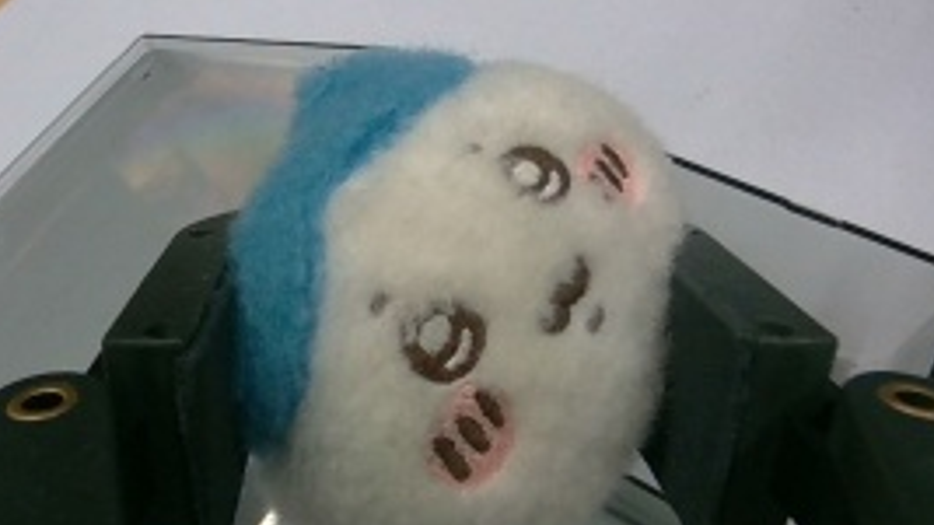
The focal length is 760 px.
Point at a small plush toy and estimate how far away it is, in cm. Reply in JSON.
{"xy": [456, 239], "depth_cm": 7.2}
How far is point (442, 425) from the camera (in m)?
0.070
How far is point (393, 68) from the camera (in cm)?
8.5
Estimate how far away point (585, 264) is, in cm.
7.6
